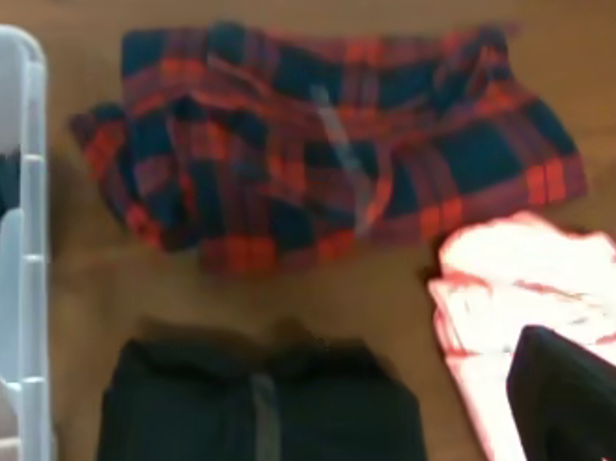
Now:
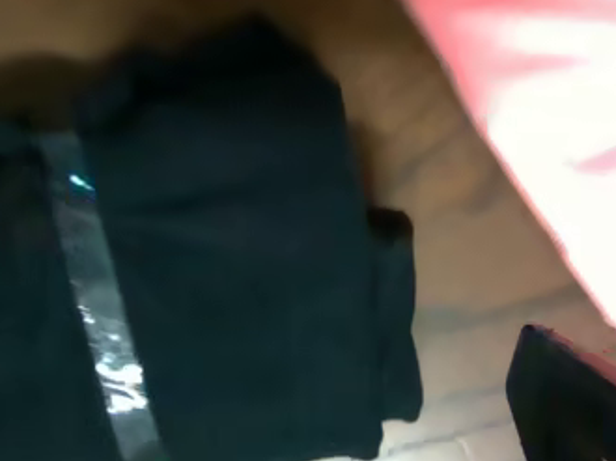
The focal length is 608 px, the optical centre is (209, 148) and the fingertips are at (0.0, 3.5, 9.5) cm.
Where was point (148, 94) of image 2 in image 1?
[317, 371]
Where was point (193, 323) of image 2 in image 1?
out of view
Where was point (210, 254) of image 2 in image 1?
out of view
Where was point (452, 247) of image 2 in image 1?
out of view
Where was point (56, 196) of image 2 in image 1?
[257, 410]
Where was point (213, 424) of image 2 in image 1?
out of view
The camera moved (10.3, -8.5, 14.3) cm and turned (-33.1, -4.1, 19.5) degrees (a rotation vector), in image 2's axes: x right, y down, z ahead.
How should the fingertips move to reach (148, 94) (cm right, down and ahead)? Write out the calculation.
Match in image 1: (317, 371)
Lens distortion: small
Without the rotation = (317, 371) rotated by (33.1, 4.1, -19.5) degrees = (368, -41)
Disparity in x = 368 − 148 = 220 px
Pixels from centre = 368 − 209 = 159 px
Depth = (focal length × move right − pixels from centre × move ahead) / disparity = (608 × 10.3 − 159 × 14.3) / 220 = (6262.4 − 2273.7) / 220 = 3988.7 / 220 = 18.1 cm
Right of the camera = (x − centre x) × depth / focal length = (148 − 209) × 18.1 / 608 = -1.8 cm
Down from the camera = (y − centre y) × depth / focal length = (94 − 148) × 18.1 / 608 = -1.6 cm
From the fingertips = (right, down, depth) − fingertips = (-1.8, -1.6, 18.1) − (0.0, 3.5, 9.5) = (-1.8, -5.1, 8.6) cm
Between the fingers? no
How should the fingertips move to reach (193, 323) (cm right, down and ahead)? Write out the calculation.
Match in image 1: out of view, so can't triangulate
Estimated depth ≈ 17.6 cm
Right of the camera = (x − centre x) × depth / focal length = (193 − 209) × 17.6 / 608 = -0.5 cm
Down from the camera = (y − centre y) × depth / focal length = (323 − 148) × 17.6 / 608 = 5.1 cm
From the fingertips = (right, down, depth) − fingertips = (-0.5, 5.1, 17.6) − (0.0, 3.5, 9.5) = (-0.5, 1.6, 8.1) cm
Between the fingers? no
